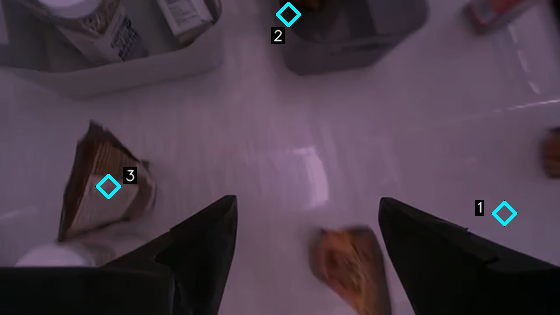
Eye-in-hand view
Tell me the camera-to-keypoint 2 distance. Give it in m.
0.34 m.

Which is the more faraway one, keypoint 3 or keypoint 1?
Keypoint 1.

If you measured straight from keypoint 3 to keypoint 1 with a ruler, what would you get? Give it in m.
0.41 m.

